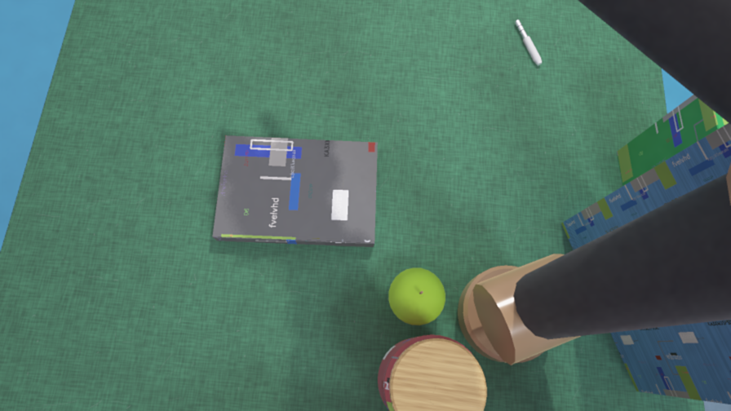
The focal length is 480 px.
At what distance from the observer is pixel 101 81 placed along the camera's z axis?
0.619 m

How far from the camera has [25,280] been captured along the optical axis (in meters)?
0.543

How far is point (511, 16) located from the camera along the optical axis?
2.198 feet

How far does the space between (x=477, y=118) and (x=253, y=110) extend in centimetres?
29.0

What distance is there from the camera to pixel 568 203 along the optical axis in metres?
0.592

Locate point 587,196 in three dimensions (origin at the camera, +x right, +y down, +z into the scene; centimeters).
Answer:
(27.5, -1.1, 59.6)

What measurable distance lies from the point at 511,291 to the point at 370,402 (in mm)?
206

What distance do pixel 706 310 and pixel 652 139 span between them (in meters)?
0.390

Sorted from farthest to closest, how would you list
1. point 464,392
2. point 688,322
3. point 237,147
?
point 237,147, point 464,392, point 688,322

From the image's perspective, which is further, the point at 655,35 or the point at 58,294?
the point at 58,294

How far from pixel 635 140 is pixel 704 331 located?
25.4 centimetres

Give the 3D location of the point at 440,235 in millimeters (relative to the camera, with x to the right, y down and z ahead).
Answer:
(90, 36, 575)

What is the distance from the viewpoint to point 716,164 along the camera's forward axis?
0.345m

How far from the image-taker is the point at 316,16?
659 mm

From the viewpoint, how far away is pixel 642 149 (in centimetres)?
56.0

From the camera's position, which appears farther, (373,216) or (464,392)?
(373,216)

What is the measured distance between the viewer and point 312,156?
1.897ft
